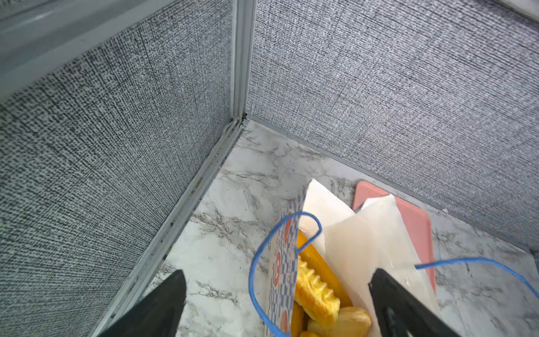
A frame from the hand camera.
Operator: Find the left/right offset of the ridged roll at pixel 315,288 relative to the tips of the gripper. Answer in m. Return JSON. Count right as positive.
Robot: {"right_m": 0.069}
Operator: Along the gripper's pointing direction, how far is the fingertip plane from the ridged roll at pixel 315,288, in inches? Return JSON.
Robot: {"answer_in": 5.4}
